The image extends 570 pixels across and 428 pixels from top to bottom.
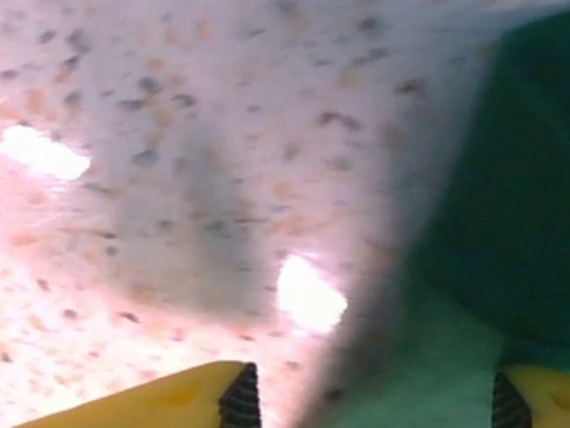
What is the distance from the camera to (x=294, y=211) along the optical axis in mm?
96

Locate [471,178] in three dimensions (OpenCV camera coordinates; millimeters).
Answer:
(26, -5, 90)

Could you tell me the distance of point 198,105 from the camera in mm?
90

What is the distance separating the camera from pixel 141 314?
0.349ft

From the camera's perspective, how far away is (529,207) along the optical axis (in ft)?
0.299

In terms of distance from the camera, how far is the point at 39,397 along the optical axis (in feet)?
0.380

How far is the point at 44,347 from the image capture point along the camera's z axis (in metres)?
0.111

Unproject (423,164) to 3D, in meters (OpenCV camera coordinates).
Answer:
(0.019, -0.007, 0.091)

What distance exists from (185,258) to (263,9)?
0.125 ft

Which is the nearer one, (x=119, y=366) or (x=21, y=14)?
(x=21, y=14)

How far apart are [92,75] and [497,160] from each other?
0.054 meters

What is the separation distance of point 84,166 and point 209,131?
0.71 inches

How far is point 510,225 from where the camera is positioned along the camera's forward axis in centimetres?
9.3

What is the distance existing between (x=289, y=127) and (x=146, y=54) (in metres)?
0.020

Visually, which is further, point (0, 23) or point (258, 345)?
point (258, 345)

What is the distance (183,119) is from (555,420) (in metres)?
0.058

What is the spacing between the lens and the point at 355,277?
3.94 inches

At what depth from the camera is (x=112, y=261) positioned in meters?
0.102

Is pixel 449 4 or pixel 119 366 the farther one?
pixel 119 366

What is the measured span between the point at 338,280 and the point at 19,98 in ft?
0.164

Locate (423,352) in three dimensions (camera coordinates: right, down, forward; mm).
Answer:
(21, 21, 105)
